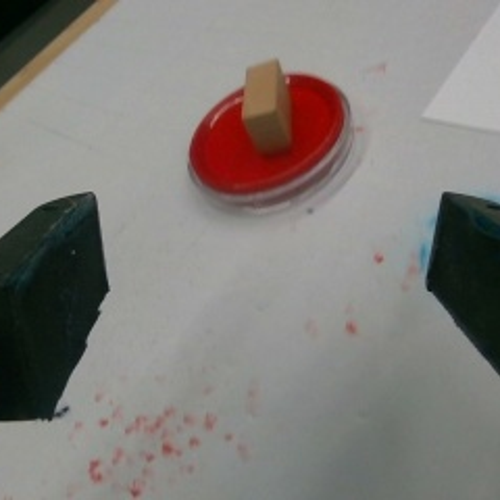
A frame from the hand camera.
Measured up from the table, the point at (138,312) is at 0.0 inches.
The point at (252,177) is 0.6 inches above the table.
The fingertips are 2.6 inches off the table.
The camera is 5.8 inches above the table.
